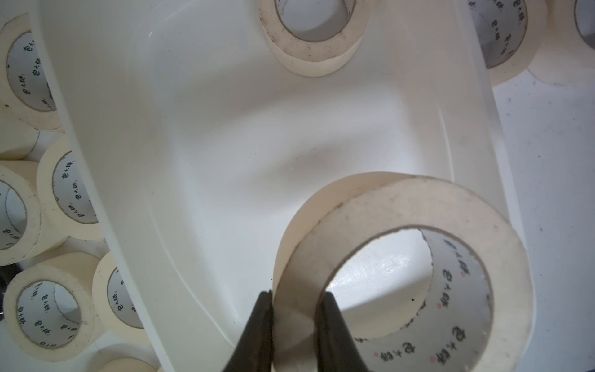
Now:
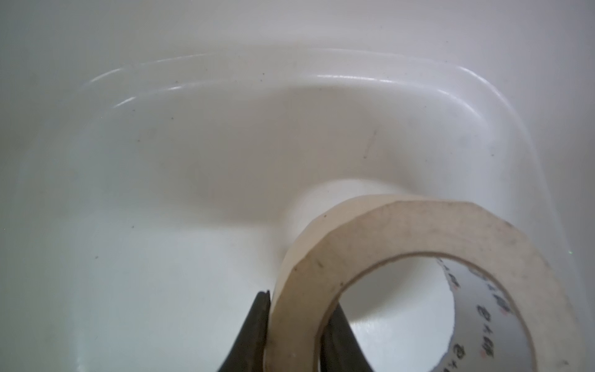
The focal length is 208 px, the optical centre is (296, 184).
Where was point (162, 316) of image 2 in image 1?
[203, 137]
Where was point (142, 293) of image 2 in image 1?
[190, 127]
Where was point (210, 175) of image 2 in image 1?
[205, 54]
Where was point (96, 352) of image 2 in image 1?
[177, 164]
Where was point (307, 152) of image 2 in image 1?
[249, 22]
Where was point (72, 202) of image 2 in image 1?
[146, 89]
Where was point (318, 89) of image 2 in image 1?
out of view
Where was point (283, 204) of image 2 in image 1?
[245, 56]
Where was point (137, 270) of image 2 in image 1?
[184, 115]
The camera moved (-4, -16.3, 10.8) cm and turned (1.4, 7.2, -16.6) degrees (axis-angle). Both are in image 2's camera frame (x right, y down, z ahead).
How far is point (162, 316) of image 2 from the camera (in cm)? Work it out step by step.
Same point in image 1: (203, 137)
Lens distortion: small, but non-square pixels can throw off triangulation
Depth ≈ 13.4 cm
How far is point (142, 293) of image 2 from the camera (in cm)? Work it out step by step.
Same point in image 1: (190, 127)
Lens distortion: small, but non-square pixels can throw off triangulation
Depth ≈ 13.2 cm
